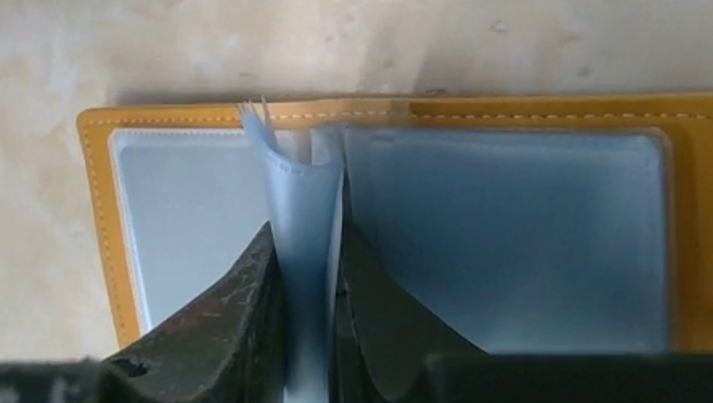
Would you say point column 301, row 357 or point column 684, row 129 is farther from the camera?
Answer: Point column 301, row 357
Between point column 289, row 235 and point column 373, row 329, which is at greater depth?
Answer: Point column 289, row 235
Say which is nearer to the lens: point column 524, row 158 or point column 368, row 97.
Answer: Point column 524, row 158
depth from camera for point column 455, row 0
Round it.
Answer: Approximately 13 cm
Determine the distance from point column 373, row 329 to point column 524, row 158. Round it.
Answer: Approximately 5 cm
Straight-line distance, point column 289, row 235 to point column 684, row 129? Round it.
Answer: Approximately 8 cm
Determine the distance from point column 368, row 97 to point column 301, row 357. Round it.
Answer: Approximately 5 cm
